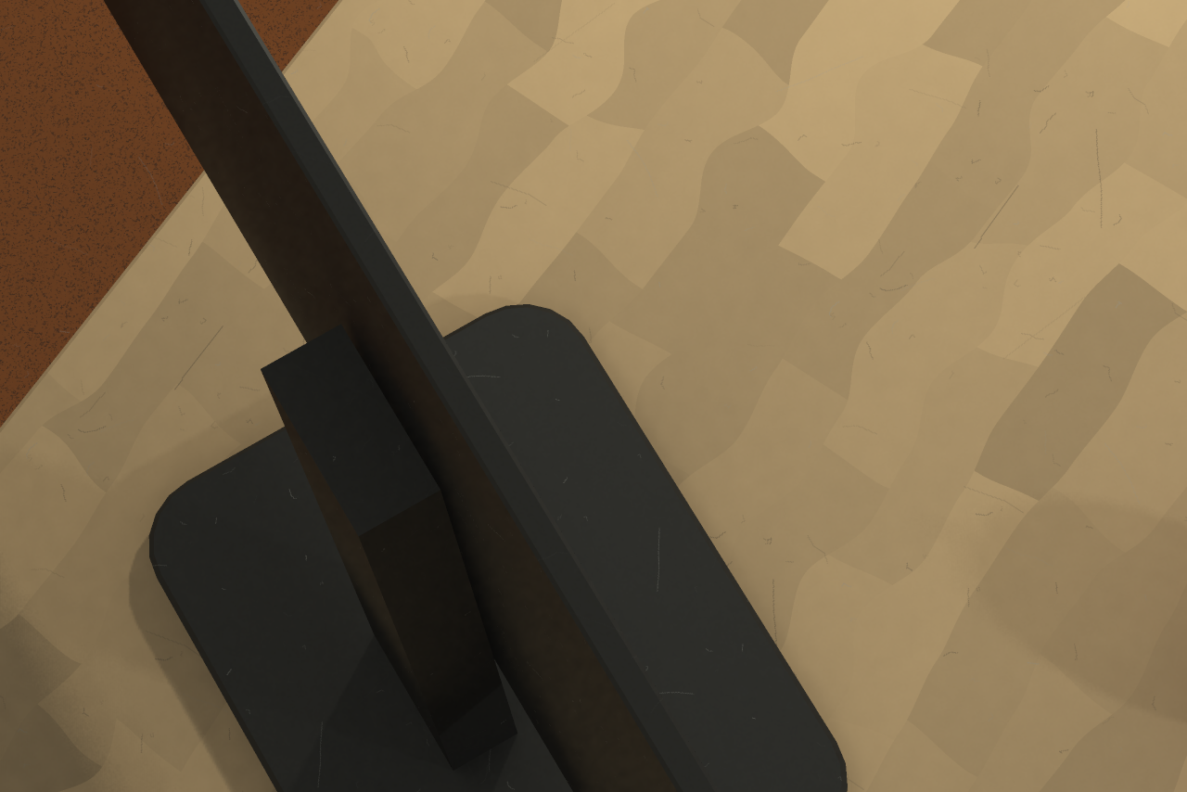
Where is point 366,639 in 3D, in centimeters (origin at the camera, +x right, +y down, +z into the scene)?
(-7.7, 8.3, 122.5)

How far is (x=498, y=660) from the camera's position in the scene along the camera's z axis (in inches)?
44.53

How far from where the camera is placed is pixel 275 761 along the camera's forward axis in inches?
47.76

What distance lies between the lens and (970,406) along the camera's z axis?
1.251 meters

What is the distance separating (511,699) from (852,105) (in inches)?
9.87

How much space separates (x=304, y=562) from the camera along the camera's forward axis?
4.053ft

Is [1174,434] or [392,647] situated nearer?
[392,647]

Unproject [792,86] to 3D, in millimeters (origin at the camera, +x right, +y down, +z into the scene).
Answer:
(71, -111, 1294)

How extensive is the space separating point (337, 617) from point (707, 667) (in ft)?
0.418

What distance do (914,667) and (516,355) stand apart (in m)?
0.175

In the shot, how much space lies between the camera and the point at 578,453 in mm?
1243

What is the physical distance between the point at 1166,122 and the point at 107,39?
1.111 metres

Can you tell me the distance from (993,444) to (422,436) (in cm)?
35.7

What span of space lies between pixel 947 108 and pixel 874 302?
0.079 meters

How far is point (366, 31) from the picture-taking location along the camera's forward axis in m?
1.311

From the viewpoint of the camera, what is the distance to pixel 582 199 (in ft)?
4.214

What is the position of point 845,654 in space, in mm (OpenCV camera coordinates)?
(86, 88, 1224)

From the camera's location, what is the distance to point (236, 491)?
1245mm

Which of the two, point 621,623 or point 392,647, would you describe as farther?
point 621,623

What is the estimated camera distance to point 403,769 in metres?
1.210
